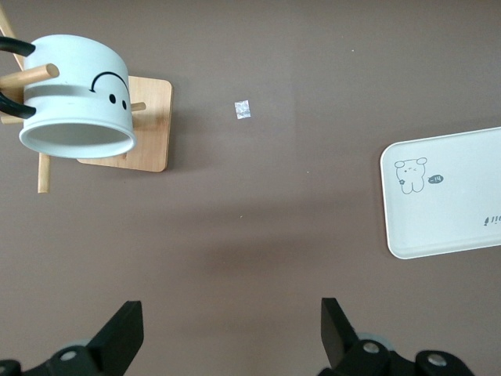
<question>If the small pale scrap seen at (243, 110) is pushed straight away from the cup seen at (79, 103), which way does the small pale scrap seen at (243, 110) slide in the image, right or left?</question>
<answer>right</answer>
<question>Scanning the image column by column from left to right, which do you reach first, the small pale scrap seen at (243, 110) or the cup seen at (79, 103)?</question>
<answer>the cup</answer>
